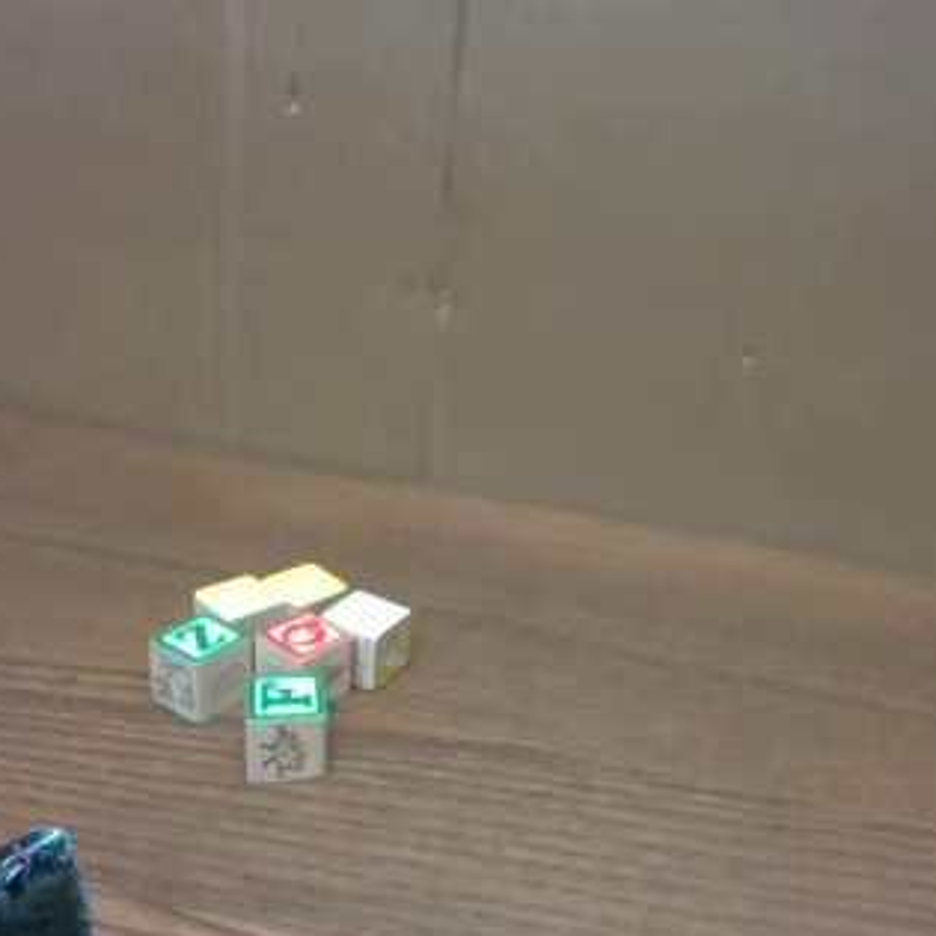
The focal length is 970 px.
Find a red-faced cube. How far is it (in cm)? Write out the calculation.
Pixel: (304, 643)
Edge pixels: (260, 633), (352, 666)
Apparent size = sqrt((352 - 260)^2 + (666 - 633)^2) = 98 px
True size: about 4.2 cm
Distance from the camera = focal length * true size / apparent size = 970 * 4.2 / 98 = 41.6 cm
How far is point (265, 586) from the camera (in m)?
0.45
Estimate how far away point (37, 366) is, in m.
0.68
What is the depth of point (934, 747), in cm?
44.5
